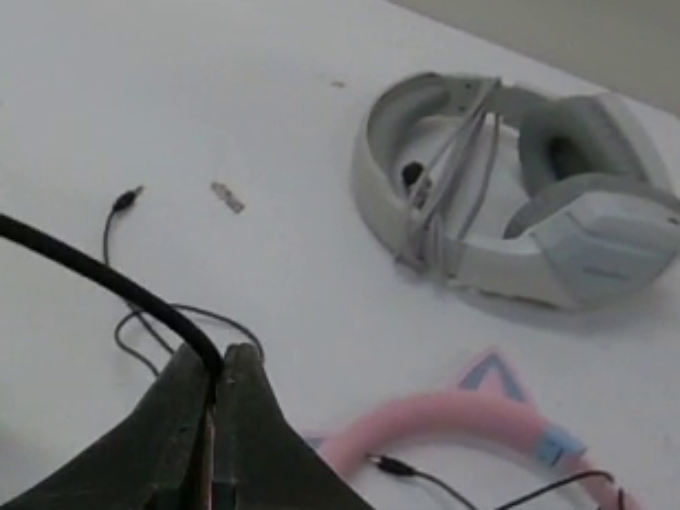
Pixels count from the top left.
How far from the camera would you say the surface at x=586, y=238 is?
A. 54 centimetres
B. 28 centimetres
A.
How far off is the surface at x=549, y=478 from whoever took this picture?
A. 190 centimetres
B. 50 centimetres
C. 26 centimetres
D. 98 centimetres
B.
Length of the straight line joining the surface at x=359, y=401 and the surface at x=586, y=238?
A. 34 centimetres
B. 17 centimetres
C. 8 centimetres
B.
